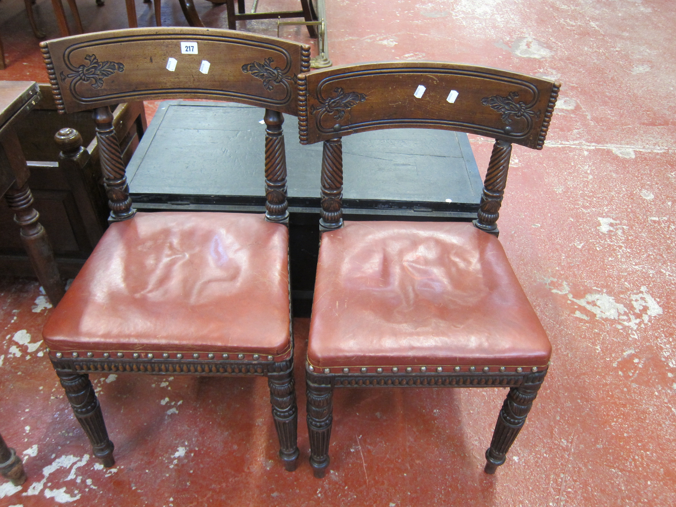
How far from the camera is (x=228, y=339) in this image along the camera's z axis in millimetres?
1193

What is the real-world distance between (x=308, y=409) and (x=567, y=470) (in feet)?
2.73

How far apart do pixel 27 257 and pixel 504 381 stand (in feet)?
5.74

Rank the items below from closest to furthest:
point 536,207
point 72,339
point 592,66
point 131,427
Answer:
point 72,339, point 131,427, point 536,207, point 592,66

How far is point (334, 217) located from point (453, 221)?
16.6 inches

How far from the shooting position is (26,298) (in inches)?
77.3

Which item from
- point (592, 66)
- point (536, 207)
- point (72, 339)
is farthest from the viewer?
point (592, 66)

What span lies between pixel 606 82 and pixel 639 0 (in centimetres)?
233

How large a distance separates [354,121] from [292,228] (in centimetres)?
51

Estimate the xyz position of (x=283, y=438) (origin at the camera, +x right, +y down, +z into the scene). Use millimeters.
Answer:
(-148, 506, 1405)

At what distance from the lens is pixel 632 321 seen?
201 centimetres

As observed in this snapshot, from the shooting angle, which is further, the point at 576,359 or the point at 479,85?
the point at 576,359

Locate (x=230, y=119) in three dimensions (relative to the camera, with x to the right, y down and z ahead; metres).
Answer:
(-0.43, -0.53, 2.04)

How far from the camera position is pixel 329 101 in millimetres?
1312

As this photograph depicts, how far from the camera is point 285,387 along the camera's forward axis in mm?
1283

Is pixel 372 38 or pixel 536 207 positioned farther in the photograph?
pixel 372 38

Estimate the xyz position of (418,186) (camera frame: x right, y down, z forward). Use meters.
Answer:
(0.28, -0.23, 1.75)

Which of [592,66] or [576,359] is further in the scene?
[592,66]

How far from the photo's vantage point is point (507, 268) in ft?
4.63

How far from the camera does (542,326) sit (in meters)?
1.74

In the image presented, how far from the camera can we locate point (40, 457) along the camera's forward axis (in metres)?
1.51

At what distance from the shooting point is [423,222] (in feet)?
5.04

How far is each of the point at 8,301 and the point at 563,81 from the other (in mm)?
3680
